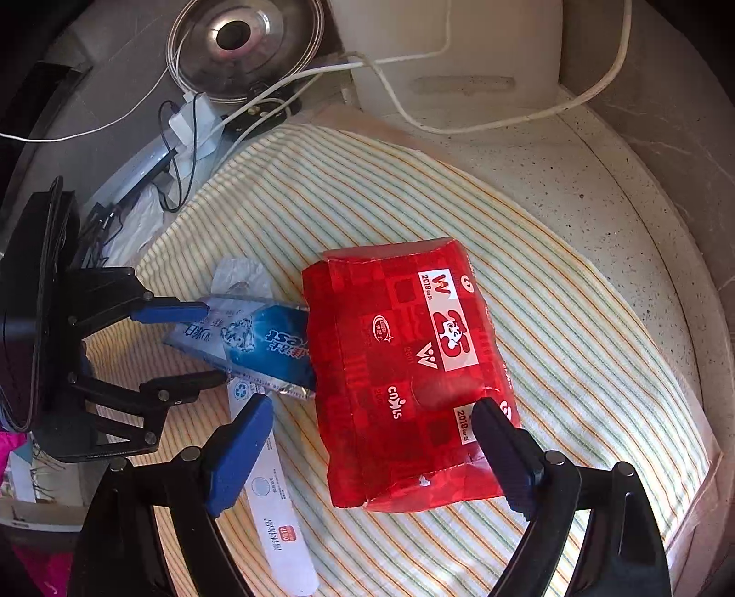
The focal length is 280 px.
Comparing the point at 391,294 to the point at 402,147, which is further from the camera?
the point at 402,147

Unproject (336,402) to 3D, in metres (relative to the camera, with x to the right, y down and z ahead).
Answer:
(-0.016, 0.038, 0.125)

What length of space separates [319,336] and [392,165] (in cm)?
17.3

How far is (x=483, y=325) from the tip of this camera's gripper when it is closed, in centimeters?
6.4

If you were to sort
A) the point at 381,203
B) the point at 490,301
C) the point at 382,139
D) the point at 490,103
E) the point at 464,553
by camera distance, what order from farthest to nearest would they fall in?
the point at 490,103
the point at 382,139
the point at 381,203
the point at 490,301
the point at 464,553

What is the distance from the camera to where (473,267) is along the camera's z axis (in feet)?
0.583

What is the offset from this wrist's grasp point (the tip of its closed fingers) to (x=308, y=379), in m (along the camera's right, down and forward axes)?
(-0.035, -0.003, 0.025)

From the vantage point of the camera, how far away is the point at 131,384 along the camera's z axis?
0.691ft

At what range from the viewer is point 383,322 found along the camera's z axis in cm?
13.2

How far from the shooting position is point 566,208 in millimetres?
200

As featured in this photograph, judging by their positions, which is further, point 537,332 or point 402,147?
point 402,147

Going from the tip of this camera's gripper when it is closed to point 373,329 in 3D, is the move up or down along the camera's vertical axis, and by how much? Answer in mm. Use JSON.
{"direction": "up", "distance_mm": 32}

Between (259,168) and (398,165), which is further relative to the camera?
(259,168)

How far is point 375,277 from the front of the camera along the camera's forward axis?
0.140m

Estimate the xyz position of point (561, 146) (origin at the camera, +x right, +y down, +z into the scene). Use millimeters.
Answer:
(220, -199, 227)

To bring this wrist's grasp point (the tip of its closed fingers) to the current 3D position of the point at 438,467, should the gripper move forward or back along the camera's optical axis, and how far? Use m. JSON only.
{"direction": "back", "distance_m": 0.026}

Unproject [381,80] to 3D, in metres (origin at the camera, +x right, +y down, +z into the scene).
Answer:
(0.010, -0.211, 0.185)

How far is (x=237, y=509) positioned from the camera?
0.147 metres

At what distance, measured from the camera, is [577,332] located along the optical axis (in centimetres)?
14.7

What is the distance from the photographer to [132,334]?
23.2 cm

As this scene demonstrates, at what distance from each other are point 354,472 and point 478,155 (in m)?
0.291

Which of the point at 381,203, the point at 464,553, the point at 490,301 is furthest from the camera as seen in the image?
the point at 381,203

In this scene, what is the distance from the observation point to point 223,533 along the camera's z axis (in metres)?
0.139

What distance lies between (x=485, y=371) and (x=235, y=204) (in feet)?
0.903

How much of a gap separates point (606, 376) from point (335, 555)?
0.198m

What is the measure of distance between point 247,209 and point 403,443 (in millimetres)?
249

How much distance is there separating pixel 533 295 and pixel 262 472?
0.204 meters
